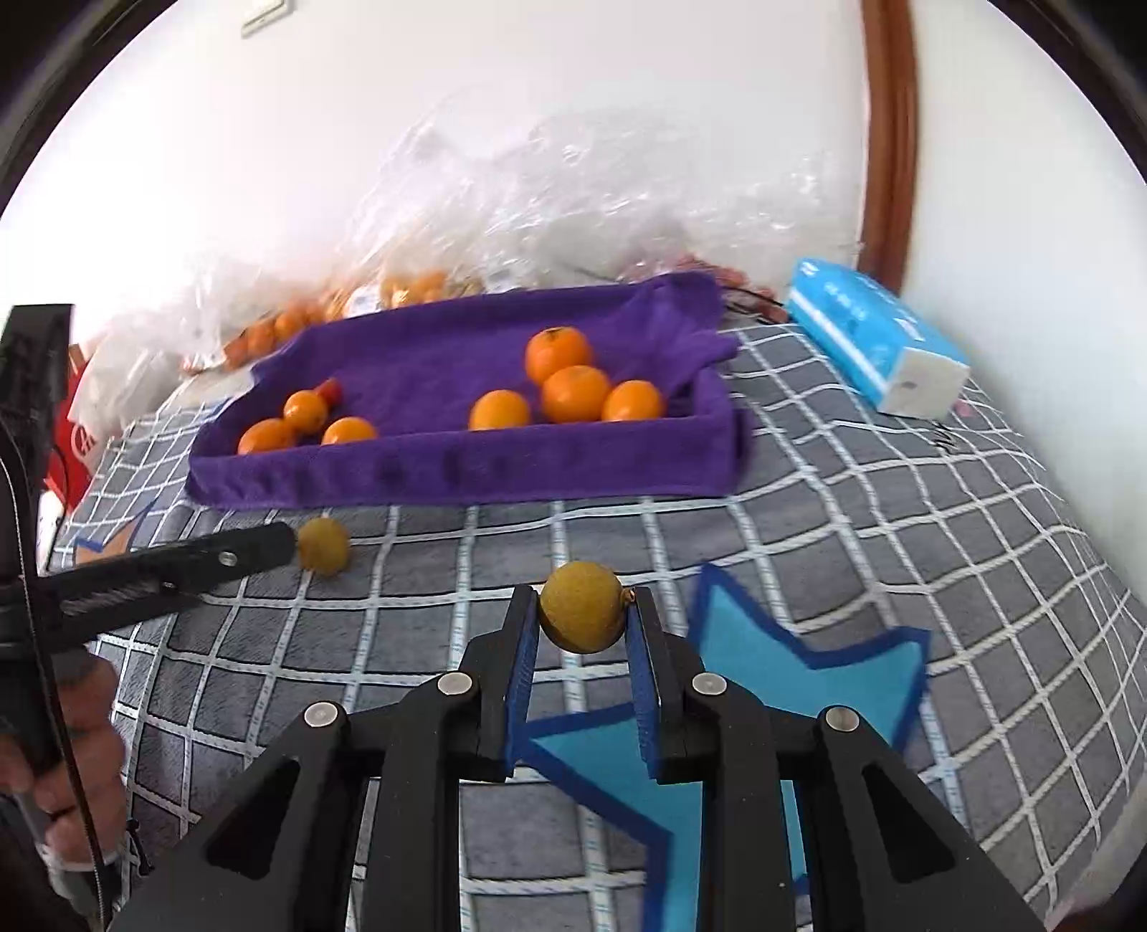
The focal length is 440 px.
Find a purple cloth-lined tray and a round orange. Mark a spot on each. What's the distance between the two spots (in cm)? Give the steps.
Purple cloth-lined tray: pixel (412, 370), depth ≈ 32.1 cm
Round orange: pixel (575, 393), depth ≈ 23.4 cm
Difference across the image ≈ 13.6 cm
Depth difference = 32.1 − 23.4 = 8.7 cm
Straight-line distance = √(difference across the image² + depth difference²) = √(13.6² + 8.7²) = 16.1 cm
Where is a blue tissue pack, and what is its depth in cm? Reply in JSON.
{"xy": [894, 357], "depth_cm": 22.2}
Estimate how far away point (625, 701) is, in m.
0.14
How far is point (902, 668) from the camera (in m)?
0.12
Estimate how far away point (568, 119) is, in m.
0.37
